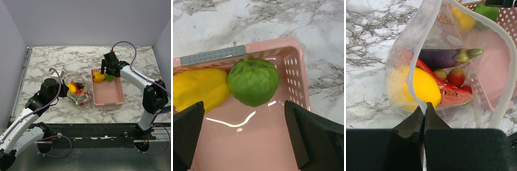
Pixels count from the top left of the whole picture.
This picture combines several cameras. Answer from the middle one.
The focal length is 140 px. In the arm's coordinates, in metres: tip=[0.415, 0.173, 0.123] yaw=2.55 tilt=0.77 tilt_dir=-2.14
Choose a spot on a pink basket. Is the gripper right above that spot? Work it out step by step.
Pink basket: pixel (297, 67)
Where the gripper would land: (246, 98)
Offset right in the image ~ 0.064 m
Offset up in the image ~ 0.039 m
Image right, in the arm's axes = (cos(yaw), sin(yaw)) = (cos(2.55), sin(2.55)) = (-0.830, 0.558)
Image up, in the arm's axes = (-sin(yaw), cos(yaw)) = (-0.558, -0.830)
Move = offset right * image right + offset up * image up = 0.064 * (-0.830, 0.558) + 0.039 * (-0.558, -0.830) = (-0.075, 0.003) m
New position = tip + move = (0.415, 0.173) + (-0.075, 0.003) = (0.340, 0.176) m
Distance to move = sqrt((-0.075)**2 + 0.003**2) = 0.075 m
Lined up (within 0.02 m)? 0.075 >= 0.02, so no
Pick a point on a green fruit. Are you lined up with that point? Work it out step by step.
Green fruit: pixel (253, 82)
Where the gripper would land: (246, 98)
Offset right in the image ~ 0.009 m
Offset up in the image ~ 0.022 m
Image right, in the arm's axes = (cos(yaw), sin(yaw)) = (cos(2.55), sin(2.55)) = (-0.830, 0.558)
Image up, in the arm's axes = (-sin(yaw), cos(yaw)) = (-0.558, -0.830)
Move = offset right * image right + offset up * image up = 0.009 * (-0.830, 0.558) + 0.022 * (-0.558, -0.830) = (-0.020, -0.013) m
New position = tip + move = (0.415, 0.173) + (-0.020, -0.013) = (0.395, 0.160) m
Distance to move = sqrt((-0.020)**2 + (-0.013)**2) = 0.024 m
Lined up (within 0.02 m)? 0.024 >= 0.02, so no
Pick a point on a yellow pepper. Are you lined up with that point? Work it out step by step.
Yellow pepper: pixel (196, 87)
Where the gripper would land: (246, 98)
Offset right in the image ~ -0.069 m
Offset up in the image ~ 0.015 m
Image right, in the arm's axes = (cos(yaw), sin(yaw)) = (cos(2.55), sin(2.55)) = (-0.830, 0.558)
Image up, in the arm's axes = (-sin(yaw), cos(yaw)) = (-0.558, -0.830)
Move = offset right * image right + offset up * image up = -0.069 * (-0.830, 0.558) + 0.015 * (-0.558, -0.830) = (0.049, -0.051) m
New position = tip + move = (0.415, 0.173) + (0.049, -0.051) = (0.464, 0.122) m
Distance to move = sqrt(0.049**2 + (-0.051)**2) = 0.071 m
Lined up (within 0.02 m)? 0.071 >= 0.02, so no
